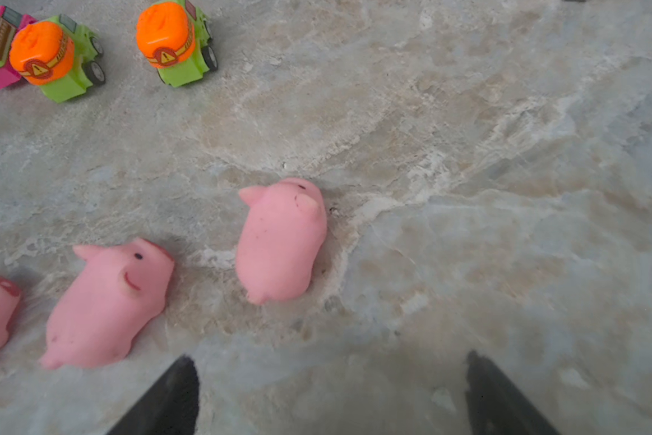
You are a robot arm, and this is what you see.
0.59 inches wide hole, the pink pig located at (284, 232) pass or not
no
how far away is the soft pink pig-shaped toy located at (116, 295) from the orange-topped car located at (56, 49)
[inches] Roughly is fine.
5 inches
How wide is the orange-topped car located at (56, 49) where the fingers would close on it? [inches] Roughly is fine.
2 inches
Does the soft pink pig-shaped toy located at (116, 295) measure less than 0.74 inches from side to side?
no
